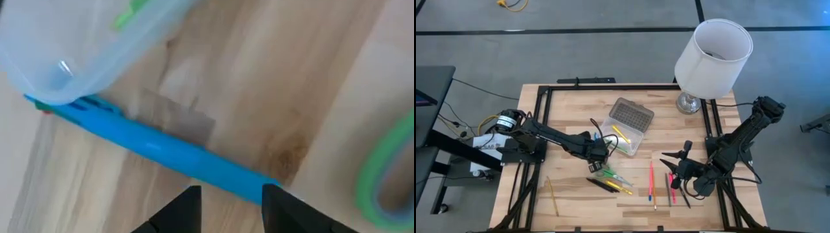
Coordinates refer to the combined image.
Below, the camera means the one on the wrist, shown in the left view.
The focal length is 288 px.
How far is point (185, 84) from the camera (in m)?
0.138
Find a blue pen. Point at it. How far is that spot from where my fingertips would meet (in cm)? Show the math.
Where the fingertips would meet: pixel (233, 199), depth ≈ 11.0 cm
Blue pen: pixel (153, 148), depth ≈ 13.3 cm
Ahead = object depth − fingertip depth = 13.3 − 11.0 = 2.3 cm
Right of the fingertips ≈ -3.5 cm
Down from the fingertips ≈ -1.9 cm
Total distance = √(ahead² + right² + down²) = √(2.3² + (-3.5)² + (-1.9)²) = 4.6 cm
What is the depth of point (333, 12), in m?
0.123
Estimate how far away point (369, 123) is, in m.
0.126
